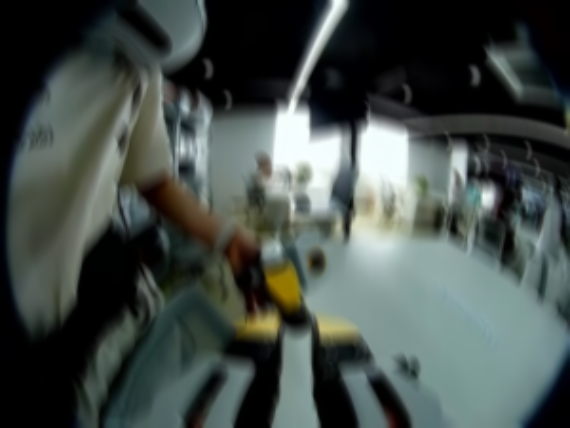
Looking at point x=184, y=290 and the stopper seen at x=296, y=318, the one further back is point x=184, y=290.
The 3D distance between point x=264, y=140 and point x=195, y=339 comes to 4.4 m.
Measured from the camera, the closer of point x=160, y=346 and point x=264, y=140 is point x=160, y=346.
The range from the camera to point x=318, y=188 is 2.8 m.
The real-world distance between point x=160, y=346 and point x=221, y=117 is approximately 4.8 m.
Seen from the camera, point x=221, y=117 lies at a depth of 3.7 m.
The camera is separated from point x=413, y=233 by 3.2 m.
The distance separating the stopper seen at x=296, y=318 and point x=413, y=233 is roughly 3.9 m.
